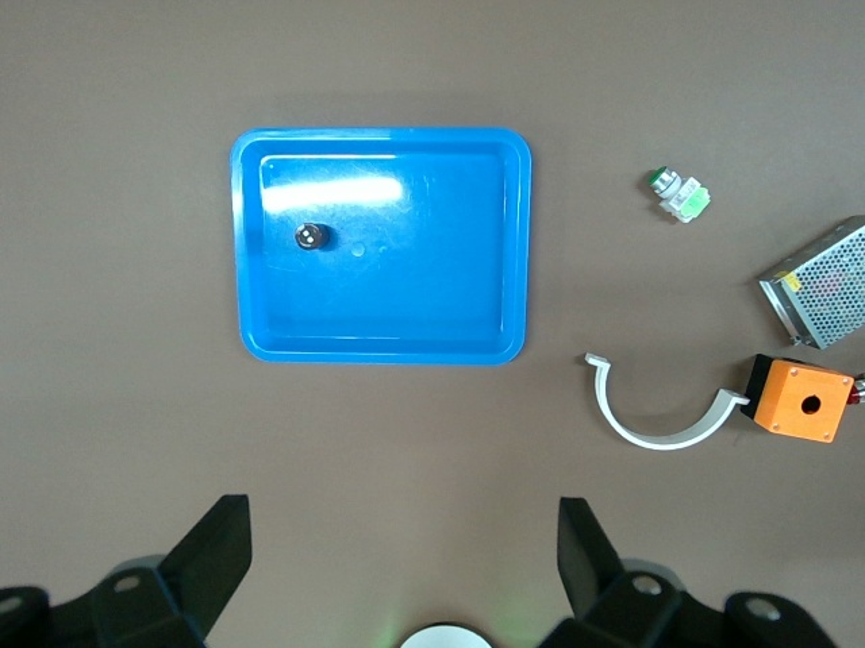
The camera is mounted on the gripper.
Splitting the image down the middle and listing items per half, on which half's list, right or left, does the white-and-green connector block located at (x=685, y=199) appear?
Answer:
right
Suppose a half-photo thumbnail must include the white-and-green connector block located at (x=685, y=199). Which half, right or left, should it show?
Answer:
right
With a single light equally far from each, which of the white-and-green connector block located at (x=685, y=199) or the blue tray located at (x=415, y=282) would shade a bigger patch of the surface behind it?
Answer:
the blue tray
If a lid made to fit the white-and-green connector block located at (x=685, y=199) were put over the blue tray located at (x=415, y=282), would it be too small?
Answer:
yes
